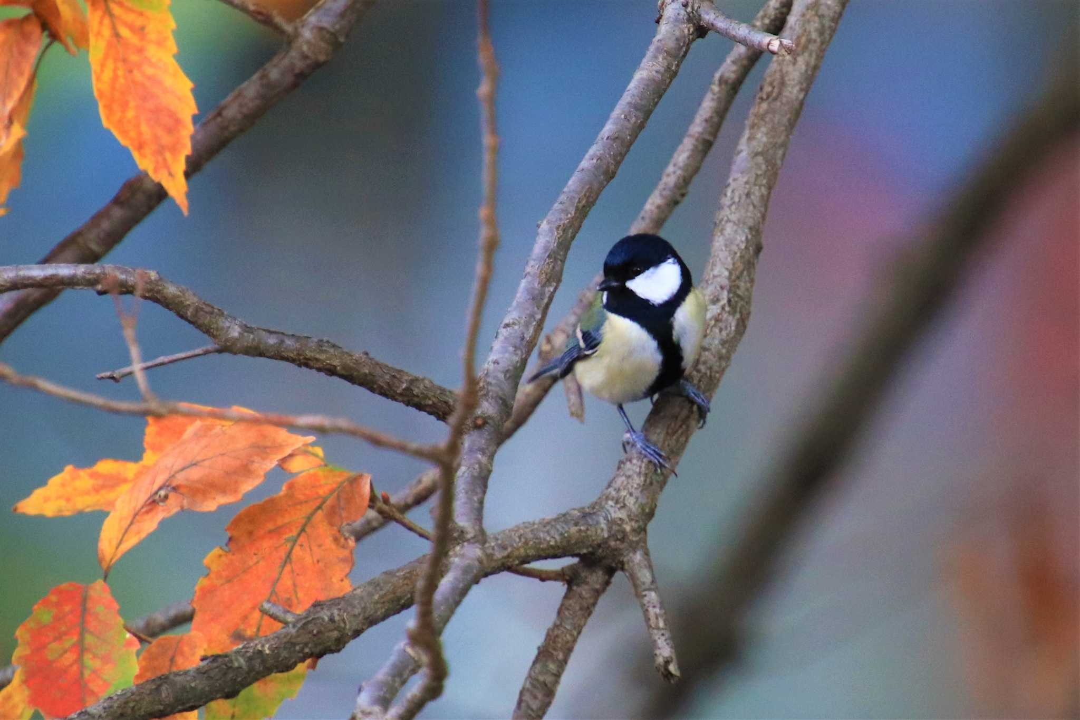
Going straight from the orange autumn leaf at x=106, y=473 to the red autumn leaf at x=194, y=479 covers 6cm.
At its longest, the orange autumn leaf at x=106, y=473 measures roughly 10cm.
